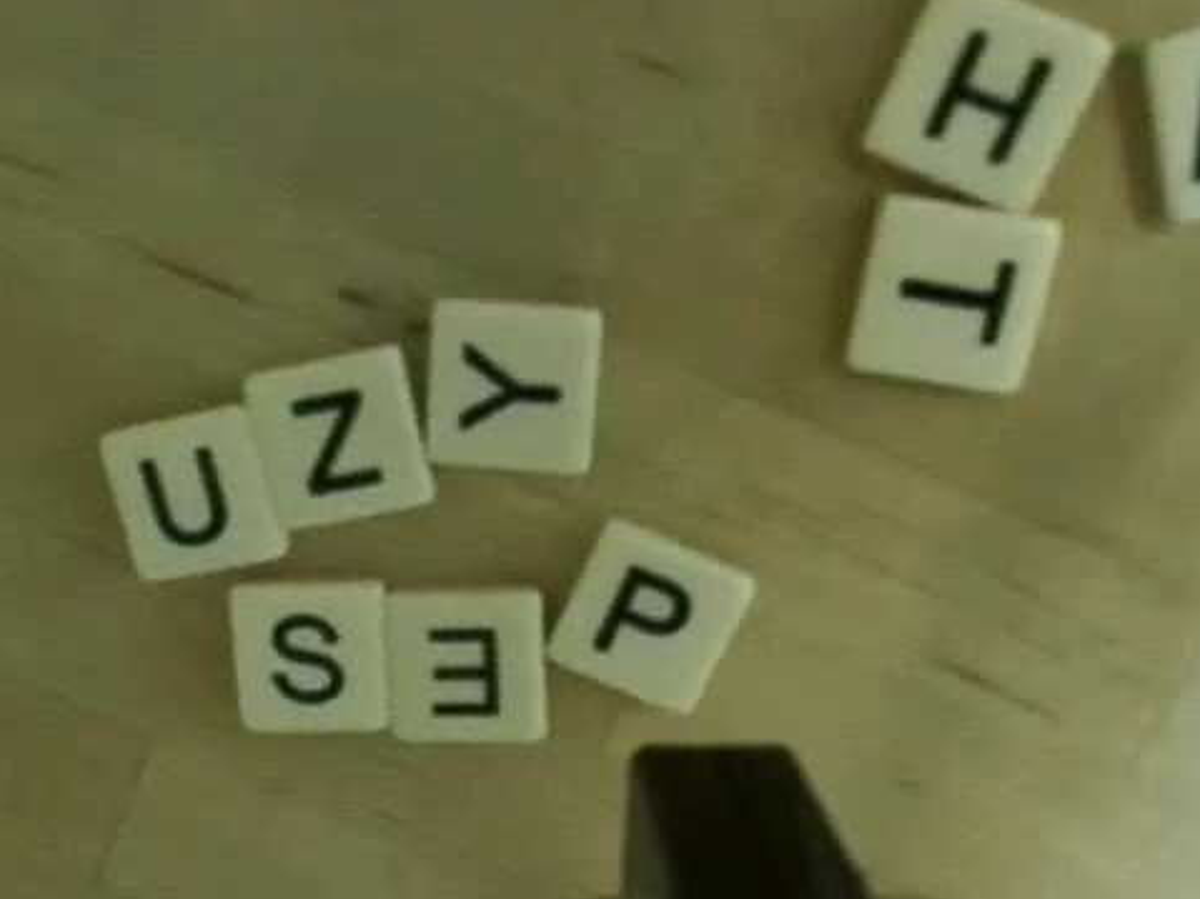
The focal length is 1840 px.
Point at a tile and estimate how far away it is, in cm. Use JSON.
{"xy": [998, 68], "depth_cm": 18.7}
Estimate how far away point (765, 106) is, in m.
0.196
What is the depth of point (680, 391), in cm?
20.8
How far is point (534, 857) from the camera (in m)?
0.231
